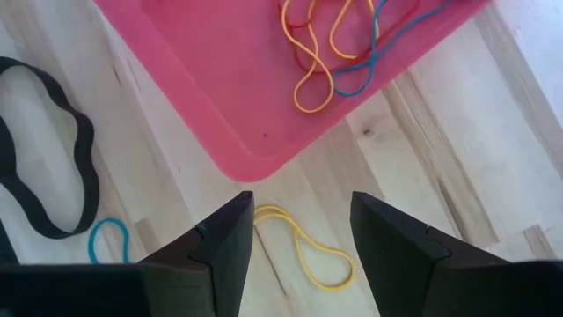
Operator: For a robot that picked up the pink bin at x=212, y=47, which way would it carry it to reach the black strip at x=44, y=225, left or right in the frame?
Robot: Left.
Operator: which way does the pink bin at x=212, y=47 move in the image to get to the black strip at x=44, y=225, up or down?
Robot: Down.
